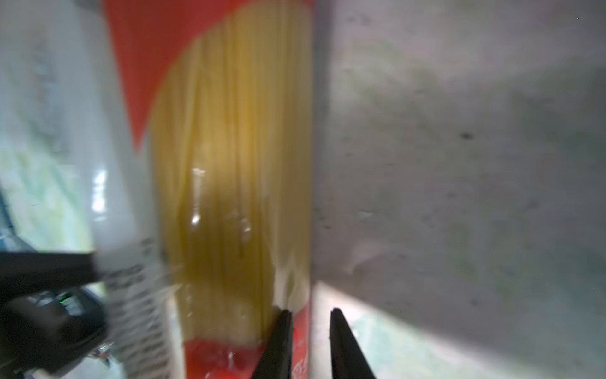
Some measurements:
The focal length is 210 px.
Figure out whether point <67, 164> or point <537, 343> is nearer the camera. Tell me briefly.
Point <537, 343>, it seems.
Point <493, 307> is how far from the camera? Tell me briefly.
Depth: 0.082 m.
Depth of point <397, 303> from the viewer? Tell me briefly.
0.099 m or so.
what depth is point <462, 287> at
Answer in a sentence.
It's 0.085 m away.
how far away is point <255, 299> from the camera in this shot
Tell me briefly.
Approximately 0.084 m.
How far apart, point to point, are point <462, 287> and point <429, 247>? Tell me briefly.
About 0.019 m apart.
